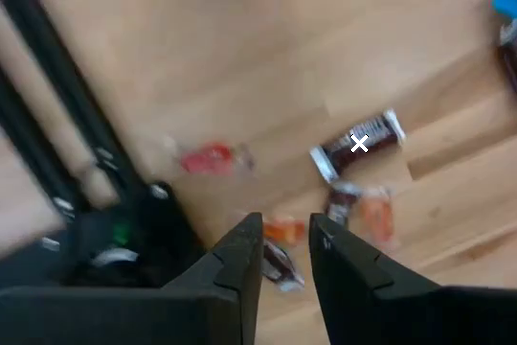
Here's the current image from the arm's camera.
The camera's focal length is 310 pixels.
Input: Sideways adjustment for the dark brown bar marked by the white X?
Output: That's 0.078 m right.
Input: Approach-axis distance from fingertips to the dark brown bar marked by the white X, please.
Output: Approx. 0.177 m.
